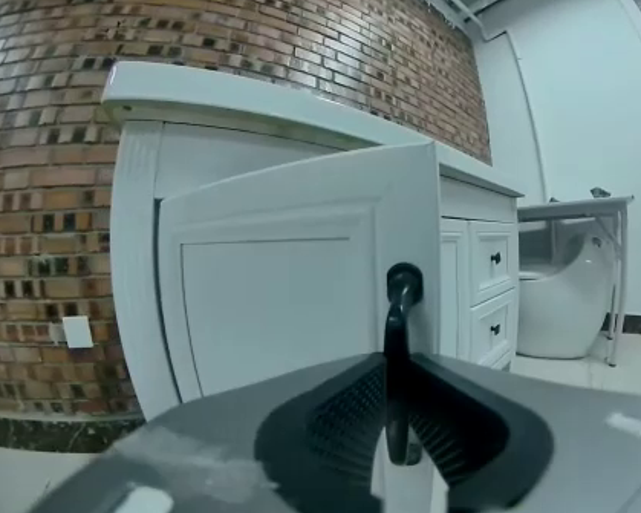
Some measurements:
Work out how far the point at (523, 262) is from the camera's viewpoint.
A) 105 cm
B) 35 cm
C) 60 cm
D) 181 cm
A

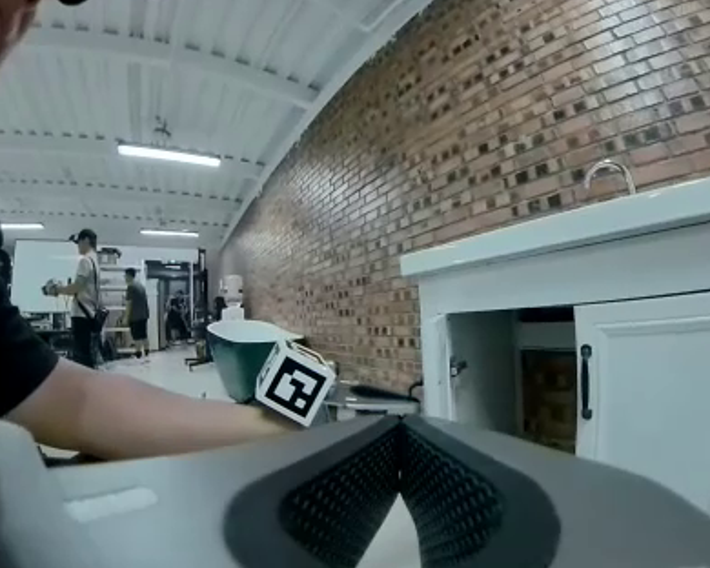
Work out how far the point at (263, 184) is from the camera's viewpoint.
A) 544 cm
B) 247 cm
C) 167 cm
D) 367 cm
D

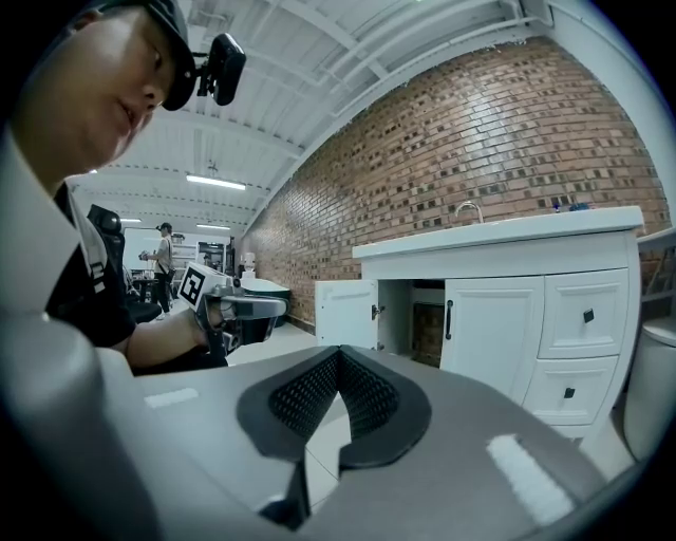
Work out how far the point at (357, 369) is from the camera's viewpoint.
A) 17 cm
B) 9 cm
B

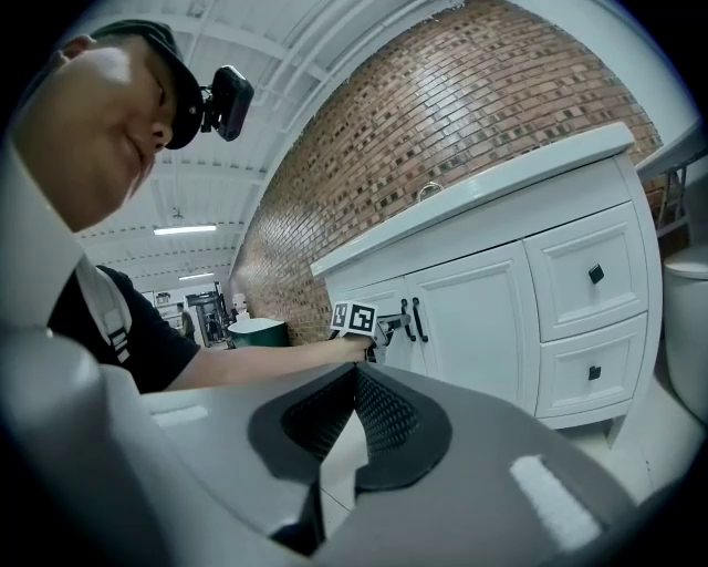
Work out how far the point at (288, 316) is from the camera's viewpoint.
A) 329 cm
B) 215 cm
B

